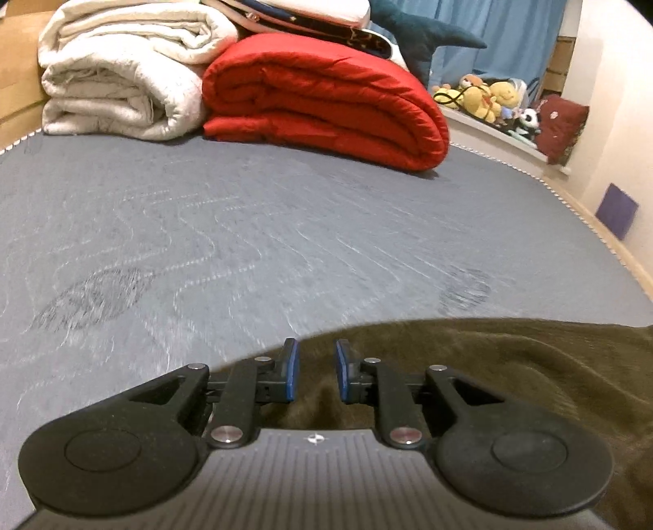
Question: I want to know how far the folded red quilt at (327, 98) is from pixel (561, 160). [mm] Format: JSON
Answer: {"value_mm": 1330}

Question: I want to know how far the folded white blanket at (118, 78) is from the mattress at (245, 228). [mm] Format: JSON
Answer: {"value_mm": 563}

Question: I want to know how far pixel (444, 345) is from pixel (452, 247). [mm] Format: JSON
Answer: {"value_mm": 236}

Question: I want to know how far pixel (249, 378) is from pixel (303, 41). [mm] Format: JSON
Answer: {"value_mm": 691}

Question: I want to know how far pixel (216, 64) is from pixel (265, 55). [mm] Format: JSON
Answer: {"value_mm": 110}

Question: Depth to pixel (444, 345), please. [mm] Format: JSON
Answer: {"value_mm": 267}

Question: Which one is closer up, the folded white blanket at (118, 78) or the mattress at (245, 228)? Format: JSON
Answer: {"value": "mattress"}

Question: Looking at this photo, would you say pixel (561, 160) is nearer to the camera than pixel (216, 64)? Format: JSON
Answer: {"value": false}

